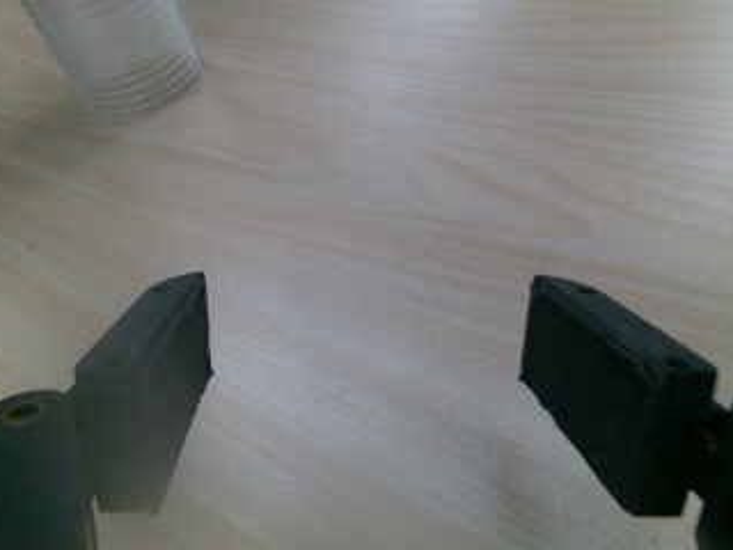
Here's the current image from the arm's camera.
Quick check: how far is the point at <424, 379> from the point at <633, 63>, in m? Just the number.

0.172

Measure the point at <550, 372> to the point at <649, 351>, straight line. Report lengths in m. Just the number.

0.024

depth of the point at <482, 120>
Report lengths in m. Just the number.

0.213

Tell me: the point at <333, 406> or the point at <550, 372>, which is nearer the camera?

point at <550, 372>

